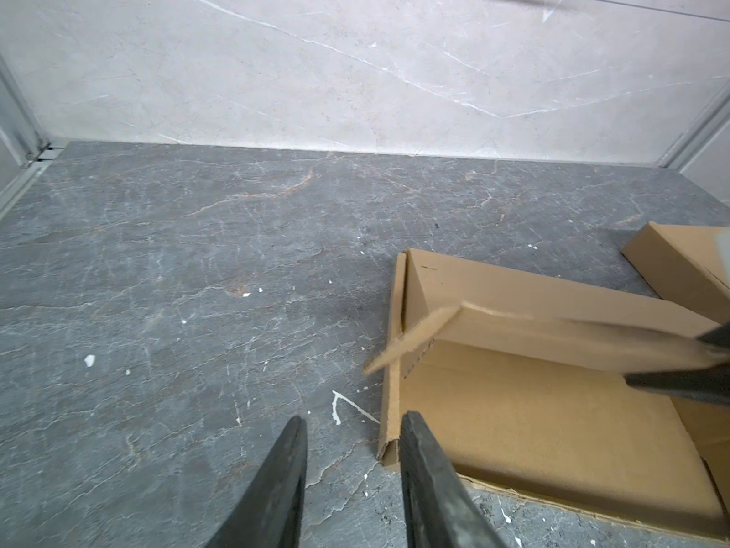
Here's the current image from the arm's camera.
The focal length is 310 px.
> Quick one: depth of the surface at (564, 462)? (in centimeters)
Approx. 25.8 cm
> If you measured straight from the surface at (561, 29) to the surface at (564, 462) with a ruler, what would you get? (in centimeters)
Approx. 55.1 cm
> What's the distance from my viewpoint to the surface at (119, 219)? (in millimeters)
Approx. 342 mm
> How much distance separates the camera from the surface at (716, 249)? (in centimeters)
Approx. 38.8 cm
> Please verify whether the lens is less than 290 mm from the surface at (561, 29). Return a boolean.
False
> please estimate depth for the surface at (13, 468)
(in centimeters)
Approx. 19.9 cm
